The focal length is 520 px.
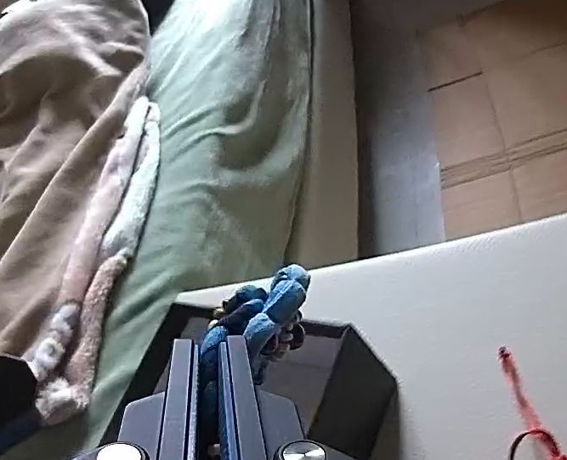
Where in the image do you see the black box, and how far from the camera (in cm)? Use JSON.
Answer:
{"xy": [354, 381], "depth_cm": 20.1}

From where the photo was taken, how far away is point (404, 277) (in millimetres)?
270

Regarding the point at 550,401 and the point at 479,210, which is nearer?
the point at 550,401

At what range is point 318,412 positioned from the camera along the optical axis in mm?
182

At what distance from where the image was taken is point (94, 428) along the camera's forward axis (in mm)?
319

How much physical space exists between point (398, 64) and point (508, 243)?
3.238 ft

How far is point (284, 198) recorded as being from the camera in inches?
22.83

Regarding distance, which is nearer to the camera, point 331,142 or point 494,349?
point 494,349

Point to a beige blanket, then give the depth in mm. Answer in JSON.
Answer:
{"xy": [2, 182], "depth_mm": 481}

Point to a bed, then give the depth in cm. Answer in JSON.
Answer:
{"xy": [239, 95], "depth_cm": 55.9}

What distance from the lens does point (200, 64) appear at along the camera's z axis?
0.603 m

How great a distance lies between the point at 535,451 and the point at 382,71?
1.086m

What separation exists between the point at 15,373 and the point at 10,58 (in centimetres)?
55.2

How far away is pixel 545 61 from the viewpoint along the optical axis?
907mm

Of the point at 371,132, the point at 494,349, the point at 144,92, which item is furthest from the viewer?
the point at 371,132

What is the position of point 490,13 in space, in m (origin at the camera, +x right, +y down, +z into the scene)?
(0.493, -0.491, 1.075)

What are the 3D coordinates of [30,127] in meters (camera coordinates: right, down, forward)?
(-0.281, -0.116, 0.530)

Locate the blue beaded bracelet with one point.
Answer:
(267, 304)

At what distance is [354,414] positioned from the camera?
0.203 meters

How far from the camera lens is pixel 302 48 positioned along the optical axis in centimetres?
78.1
